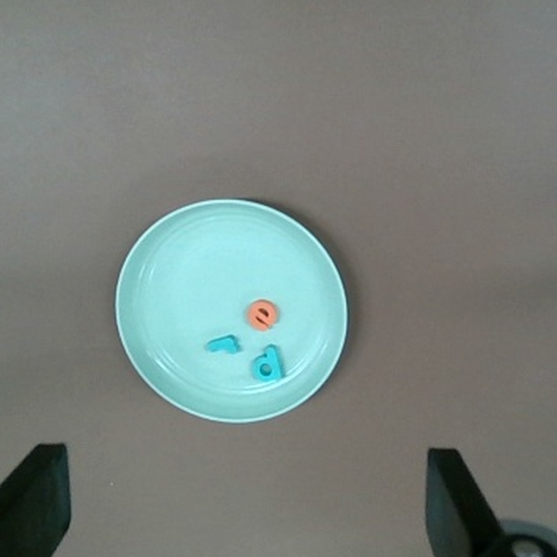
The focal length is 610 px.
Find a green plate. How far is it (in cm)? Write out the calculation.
Position in the image: (217, 257)
Opposite edges: (117, 311), (346, 311)
Apparent span = 346 - 117 = 229 px
Real span ≈ 19.8 cm
Distance from the camera = focal length * real span / apparent span = 610 * 19.8 / 229 = 52.7 cm
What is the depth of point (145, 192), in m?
0.53
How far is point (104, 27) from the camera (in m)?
0.50
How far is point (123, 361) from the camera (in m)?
0.56
